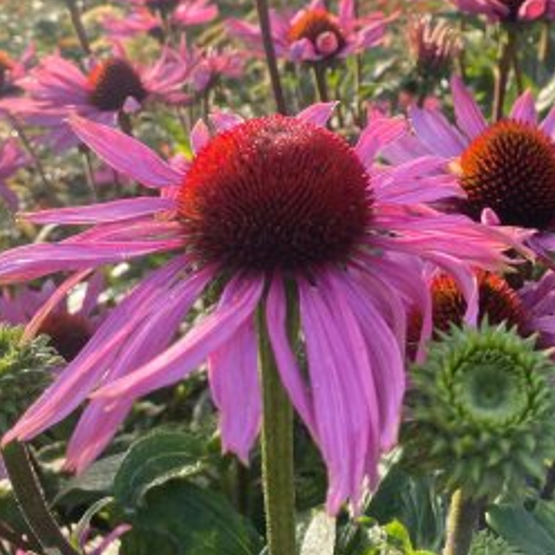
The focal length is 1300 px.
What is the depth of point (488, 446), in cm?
22.7
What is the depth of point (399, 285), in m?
0.263
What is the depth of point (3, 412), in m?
0.273
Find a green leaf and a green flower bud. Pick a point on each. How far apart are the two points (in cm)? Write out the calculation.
Green leaf: at (202, 529), depth: about 37.0 cm
Green flower bud: at (486, 412), depth: about 22.8 cm
Difference across the image: about 9.6 cm
Depth difference = 37.0 - 22.8 = 14.2 cm
Distance = sqrt(difference across the image^2 + depth difference^2) = sqrt(9.6^2 + 14.2^2) = 17.1 cm
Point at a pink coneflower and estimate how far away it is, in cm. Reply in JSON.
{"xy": [254, 262], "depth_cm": 25.6}
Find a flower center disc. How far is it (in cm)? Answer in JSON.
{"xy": [276, 198], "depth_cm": 25.6}
